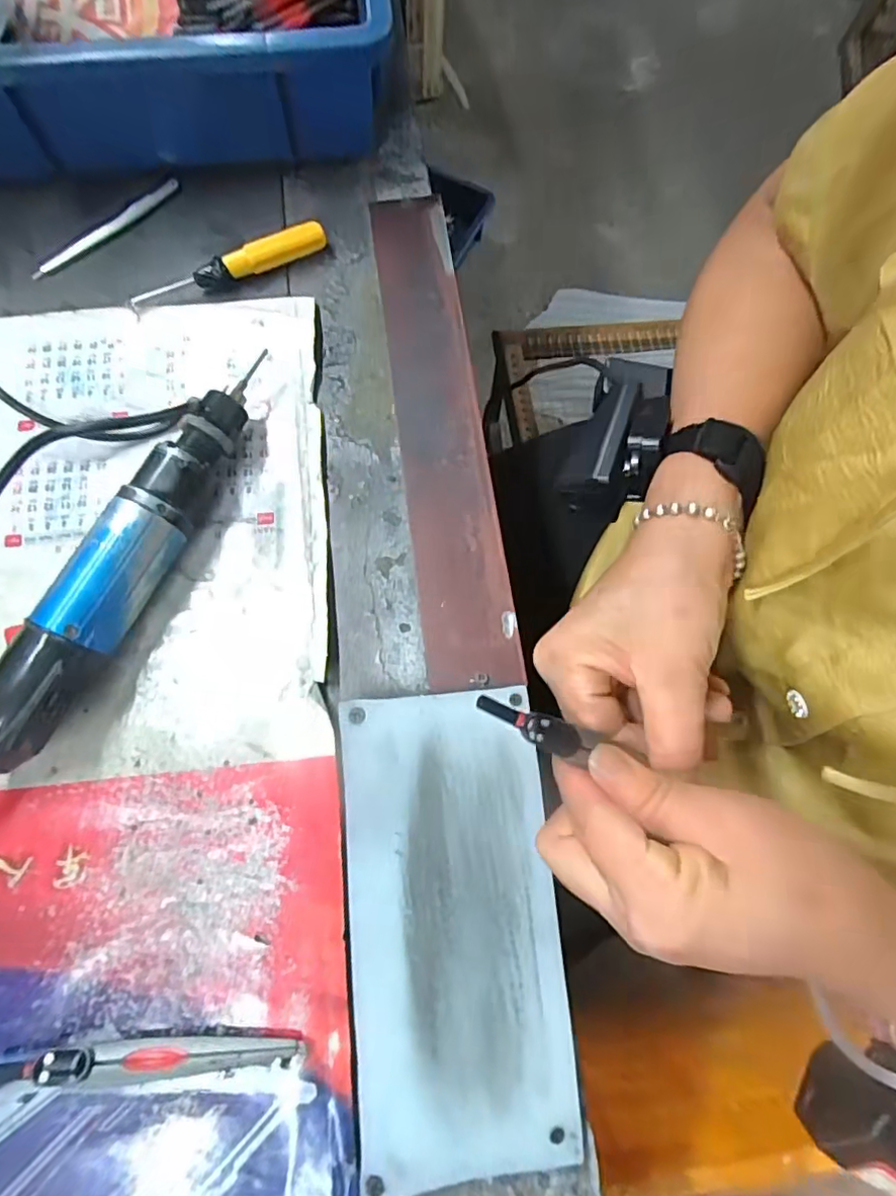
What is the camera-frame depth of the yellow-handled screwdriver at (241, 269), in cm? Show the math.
Opposite edges: (130, 306), (325, 232)
Physical span across the line of sight ~ 12.8 cm
Span in pixels = sqrt((325 - 130)**2 + (306 - 232)**2) = 209 px
Focal length ~ 590 px
Distance from the camera = focal length * physical span / span in pixels = 590 * 12.8 / 209 = 36.1 cm
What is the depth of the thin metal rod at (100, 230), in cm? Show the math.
Opposite edges: (33, 279), (179, 183)
Physical span across the line of sight ~ 11.1 cm
Span in pixels = sqrt((179 - 33)**2 + (279 - 183)**2) = 175 px
Distance from the camera = focal length * physical span / span in pixels = 590 * 11.1 / 175 = 37.4 cm
